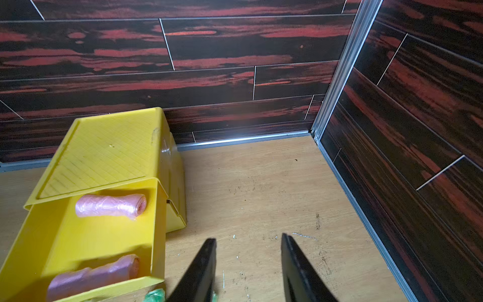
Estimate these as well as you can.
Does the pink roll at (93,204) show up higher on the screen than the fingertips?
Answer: Yes
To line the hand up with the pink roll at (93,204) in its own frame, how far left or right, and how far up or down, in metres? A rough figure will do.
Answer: Left: 0.26 metres; down: 0.12 metres
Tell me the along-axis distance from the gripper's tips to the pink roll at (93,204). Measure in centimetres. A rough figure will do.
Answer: About 15 centimetres
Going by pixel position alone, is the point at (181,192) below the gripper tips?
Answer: No
